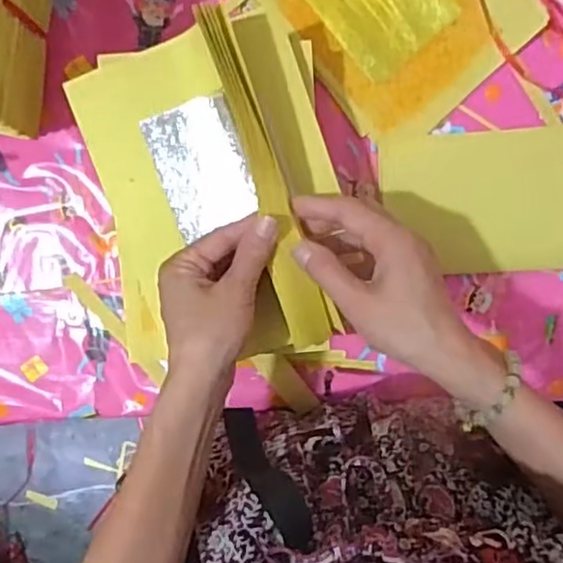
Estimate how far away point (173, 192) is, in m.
0.419
